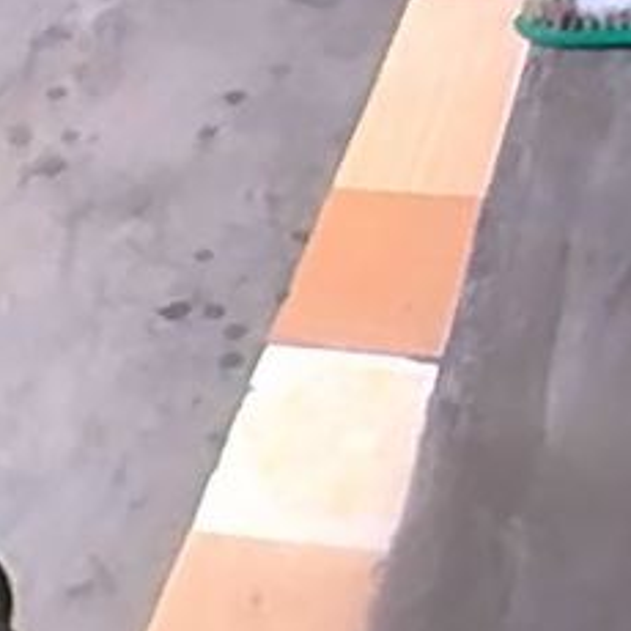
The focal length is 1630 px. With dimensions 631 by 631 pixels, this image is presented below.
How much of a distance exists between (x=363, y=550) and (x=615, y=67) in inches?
15.68

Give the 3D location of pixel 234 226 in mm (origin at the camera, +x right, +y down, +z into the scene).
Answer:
(-77, -85, 1573)

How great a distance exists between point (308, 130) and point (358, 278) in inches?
35.48

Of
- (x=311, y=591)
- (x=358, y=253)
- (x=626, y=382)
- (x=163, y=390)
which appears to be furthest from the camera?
(x=163, y=390)

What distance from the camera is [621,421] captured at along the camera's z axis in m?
0.70

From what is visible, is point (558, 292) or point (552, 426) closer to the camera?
point (552, 426)

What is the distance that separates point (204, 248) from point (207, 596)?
92.6 cm

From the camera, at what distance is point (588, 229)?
2.677ft

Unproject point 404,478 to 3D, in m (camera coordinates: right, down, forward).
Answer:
(0.037, 0.068, 0.692)

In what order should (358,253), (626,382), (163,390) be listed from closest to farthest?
1. (626,382)
2. (358,253)
3. (163,390)

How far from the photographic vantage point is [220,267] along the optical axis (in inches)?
60.28

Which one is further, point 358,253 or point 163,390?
point 163,390

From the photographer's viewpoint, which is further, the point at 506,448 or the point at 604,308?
the point at 604,308

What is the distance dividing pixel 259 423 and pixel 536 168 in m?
0.24

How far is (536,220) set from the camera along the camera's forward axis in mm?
830

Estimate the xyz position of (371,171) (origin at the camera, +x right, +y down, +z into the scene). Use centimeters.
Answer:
(2.9, -7.6, 85.9)

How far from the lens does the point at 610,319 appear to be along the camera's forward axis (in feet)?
2.54

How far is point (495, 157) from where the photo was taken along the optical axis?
0.88m

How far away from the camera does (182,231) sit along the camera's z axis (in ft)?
5.21

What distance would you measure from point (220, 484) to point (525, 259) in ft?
0.67

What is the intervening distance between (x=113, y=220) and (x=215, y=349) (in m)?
0.24

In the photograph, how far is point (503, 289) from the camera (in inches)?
30.90

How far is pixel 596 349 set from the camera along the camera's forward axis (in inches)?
29.94
